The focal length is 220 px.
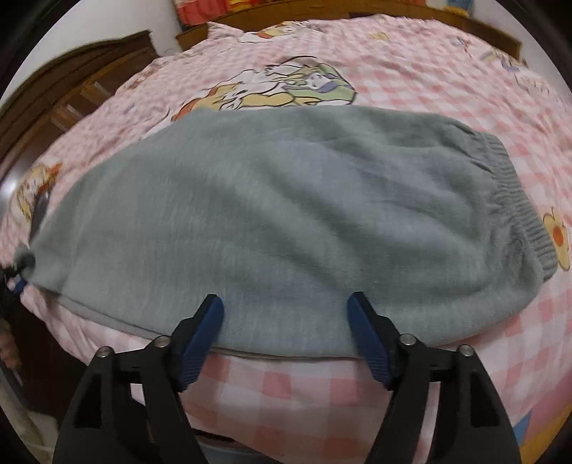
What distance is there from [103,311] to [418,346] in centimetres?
21.1

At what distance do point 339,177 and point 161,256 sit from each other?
0.417 feet

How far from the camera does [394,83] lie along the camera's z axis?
20.5 centimetres

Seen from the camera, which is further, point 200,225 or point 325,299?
point 200,225

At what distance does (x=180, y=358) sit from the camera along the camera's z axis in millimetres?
66

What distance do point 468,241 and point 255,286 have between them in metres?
0.12

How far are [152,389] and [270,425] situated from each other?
68mm

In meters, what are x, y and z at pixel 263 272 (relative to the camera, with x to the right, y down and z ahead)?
(-0.012, 0.017, 0.117)

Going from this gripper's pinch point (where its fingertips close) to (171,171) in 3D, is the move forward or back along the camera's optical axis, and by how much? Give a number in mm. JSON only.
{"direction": "forward", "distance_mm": 24}

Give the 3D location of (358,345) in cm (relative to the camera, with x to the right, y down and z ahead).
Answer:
(3.4, 5.0, 9.1)

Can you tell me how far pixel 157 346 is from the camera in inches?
2.67

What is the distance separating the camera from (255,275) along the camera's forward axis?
0.385 ft

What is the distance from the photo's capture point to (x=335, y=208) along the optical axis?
11.7cm

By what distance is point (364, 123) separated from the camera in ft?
0.44

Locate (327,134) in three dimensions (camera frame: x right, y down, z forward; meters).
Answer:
(0.028, -0.073, 0.138)

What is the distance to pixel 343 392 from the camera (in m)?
0.09

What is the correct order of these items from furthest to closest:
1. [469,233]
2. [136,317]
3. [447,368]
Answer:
[136,317] > [469,233] > [447,368]

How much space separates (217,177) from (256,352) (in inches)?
4.37

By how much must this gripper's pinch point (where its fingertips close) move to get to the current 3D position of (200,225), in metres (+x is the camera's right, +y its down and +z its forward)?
(-0.055, -0.045, 0.002)

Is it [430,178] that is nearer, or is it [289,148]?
[430,178]

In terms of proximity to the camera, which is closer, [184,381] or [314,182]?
[184,381]

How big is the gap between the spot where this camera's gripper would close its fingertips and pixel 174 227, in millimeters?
90

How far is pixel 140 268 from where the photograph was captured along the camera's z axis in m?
0.14

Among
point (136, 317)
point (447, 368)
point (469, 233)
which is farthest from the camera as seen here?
point (136, 317)

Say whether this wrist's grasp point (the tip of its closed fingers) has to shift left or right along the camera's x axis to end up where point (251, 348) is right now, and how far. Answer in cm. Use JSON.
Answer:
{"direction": "left", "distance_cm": 2.0}

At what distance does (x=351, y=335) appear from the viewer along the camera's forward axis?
0.10m

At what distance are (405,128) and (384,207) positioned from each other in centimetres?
7.0
